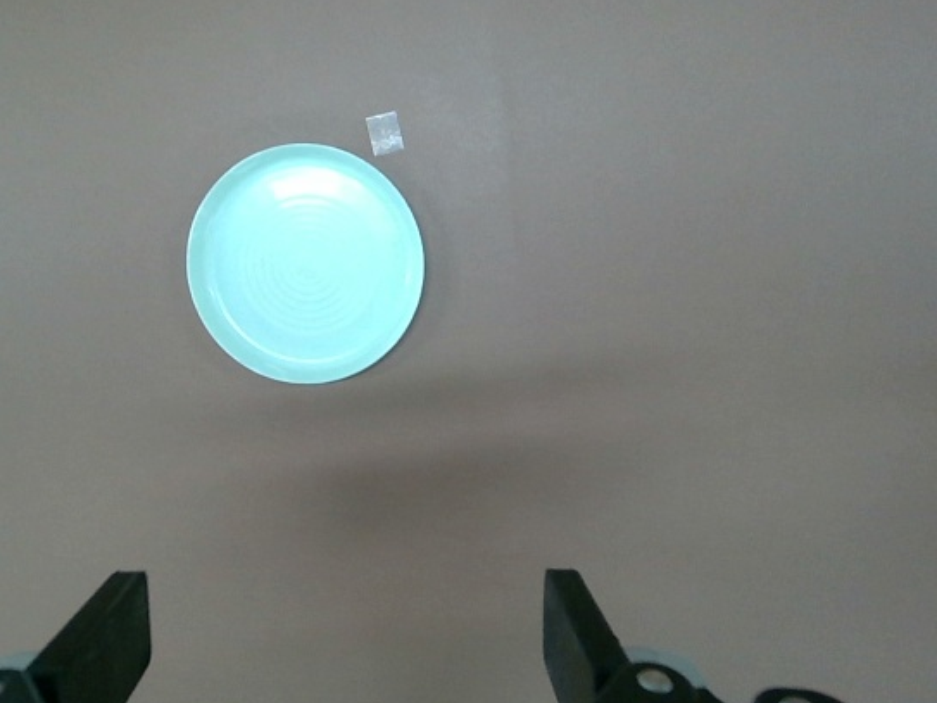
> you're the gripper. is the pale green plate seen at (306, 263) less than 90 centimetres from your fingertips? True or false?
True.
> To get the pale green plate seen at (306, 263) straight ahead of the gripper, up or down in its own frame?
Up.
